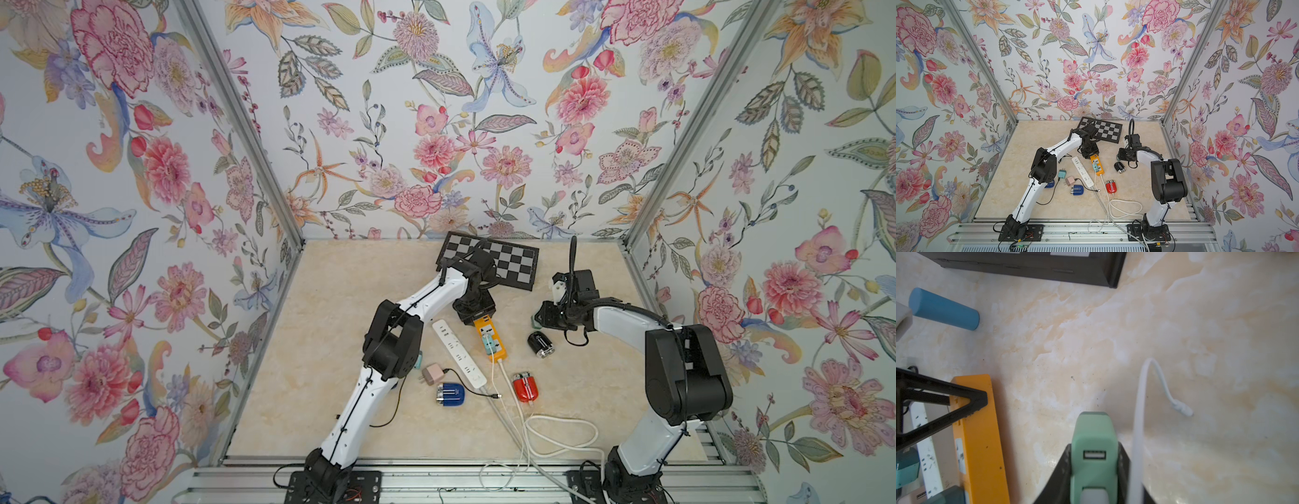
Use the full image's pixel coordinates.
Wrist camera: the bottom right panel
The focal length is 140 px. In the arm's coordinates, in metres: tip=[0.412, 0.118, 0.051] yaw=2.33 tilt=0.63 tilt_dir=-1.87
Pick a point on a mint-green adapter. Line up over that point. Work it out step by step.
Mint-green adapter: at (1093, 430)
Spot straight below the gripper: (1093, 453)
Error right in the image ≈ 0.006 m
Error up in the image ≈ 0.019 m
Image right, in the arm's axes = (cos(yaw), sin(yaw)) = (cos(2.33), sin(2.33)) = (-0.688, 0.725)
Image up, in the arm's axes = (-sin(yaw), cos(yaw)) = (-0.725, -0.688)
Move = error right × image right + error up × image up = 0.006 × (-0.688, 0.725) + 0.019 × (-0.725, -0.688) = (-0.018, -0.009) m
Goal = tip + move = (0.412, 0.118) + (-0.018, -0.009) = (0.394, 0.109) m
Distance to move = √((-0.018)² + (-0.009)²) = 0.02012 m
Lined up before moving (within 0.02 m)? 0.02012 ≥ 0.02, so no
